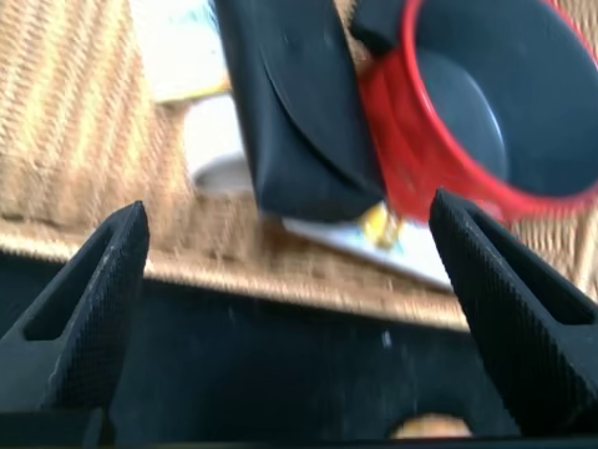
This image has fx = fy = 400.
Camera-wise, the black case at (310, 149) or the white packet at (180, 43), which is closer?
black case

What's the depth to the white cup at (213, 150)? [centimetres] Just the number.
21.9

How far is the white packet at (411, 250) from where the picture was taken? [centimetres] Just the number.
25.6

